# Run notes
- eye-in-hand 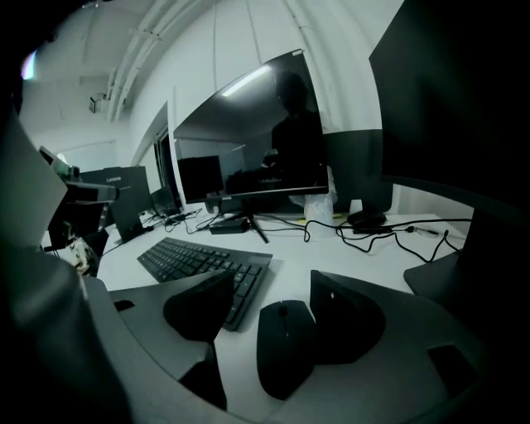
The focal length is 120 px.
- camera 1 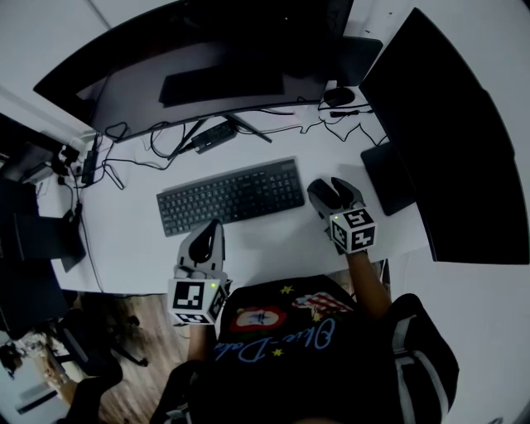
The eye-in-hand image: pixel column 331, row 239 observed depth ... 0.274m
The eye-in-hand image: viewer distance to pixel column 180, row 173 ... 0.509m
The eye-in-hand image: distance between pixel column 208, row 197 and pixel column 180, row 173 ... 0.235m
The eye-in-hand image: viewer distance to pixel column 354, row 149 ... 0.287m
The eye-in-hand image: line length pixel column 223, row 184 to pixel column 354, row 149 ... 0.409m
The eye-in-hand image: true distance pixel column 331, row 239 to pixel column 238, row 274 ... 0.217m
